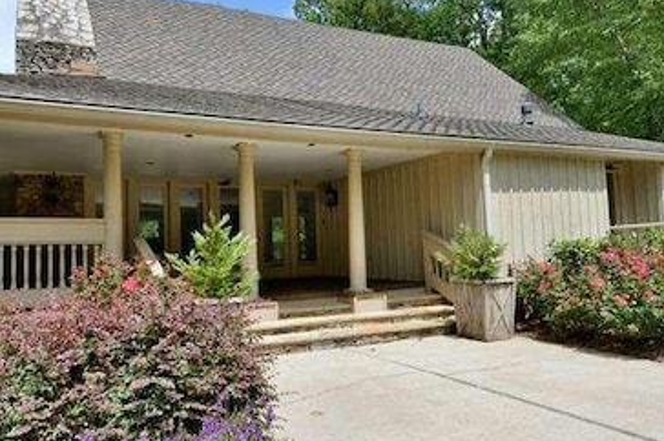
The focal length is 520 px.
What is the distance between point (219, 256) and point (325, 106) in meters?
4.81

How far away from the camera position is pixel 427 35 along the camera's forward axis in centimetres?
2725

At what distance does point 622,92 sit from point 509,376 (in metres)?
15.2

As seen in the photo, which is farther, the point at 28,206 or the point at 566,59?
the point at 566,59

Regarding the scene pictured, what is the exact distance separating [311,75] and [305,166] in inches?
109

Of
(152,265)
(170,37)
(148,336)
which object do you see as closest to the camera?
(148,336)

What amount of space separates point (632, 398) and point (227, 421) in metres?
4.49

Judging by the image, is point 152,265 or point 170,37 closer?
point 152,265

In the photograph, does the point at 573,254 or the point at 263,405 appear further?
the point at 573,254

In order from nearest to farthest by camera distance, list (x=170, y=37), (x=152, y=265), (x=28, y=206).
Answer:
(x=152, y=265)
(x=28, y=206)
(x=170, y=37)

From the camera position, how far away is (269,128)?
25.1 feet

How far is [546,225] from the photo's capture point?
411 inches

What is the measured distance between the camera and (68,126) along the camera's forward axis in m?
6.17

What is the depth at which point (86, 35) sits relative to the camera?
9.66 metres

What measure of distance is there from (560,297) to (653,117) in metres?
12.6

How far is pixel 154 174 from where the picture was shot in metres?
11.1

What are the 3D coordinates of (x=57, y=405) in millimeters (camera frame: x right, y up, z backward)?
(-1424, -964, -2472)

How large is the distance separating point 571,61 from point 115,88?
1635 cm

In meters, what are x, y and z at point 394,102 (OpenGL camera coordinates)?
(1.42, 2.92, -13.25)

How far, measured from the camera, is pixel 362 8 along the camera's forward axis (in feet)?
91.3

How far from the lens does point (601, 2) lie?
18494 millimetres

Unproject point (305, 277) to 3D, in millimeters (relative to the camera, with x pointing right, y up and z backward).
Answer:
(-778, -1458, -13279)

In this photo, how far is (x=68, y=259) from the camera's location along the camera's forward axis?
6.82 meters
